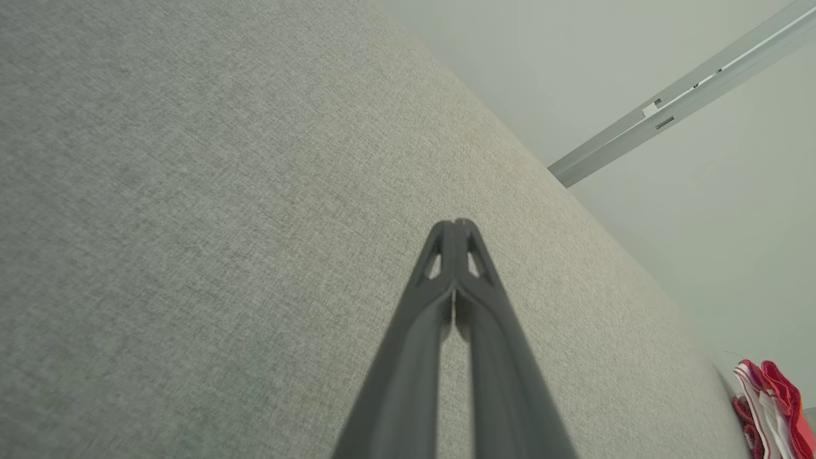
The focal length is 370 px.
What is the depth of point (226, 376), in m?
0.130
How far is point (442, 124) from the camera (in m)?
0.312
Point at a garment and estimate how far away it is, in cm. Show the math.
Location: (776, 430)
Edge pixels: (749, 441), (805, 419)
Span in pixels = √((805 - 749)² + (441 - 419)²) = 60 px
True span ≈ 7.2 cm
Distance from the camera = focal length · true span / span in pixels = 370 · 7.2 / 60 = 44.4 cm
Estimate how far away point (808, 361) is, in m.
1.030
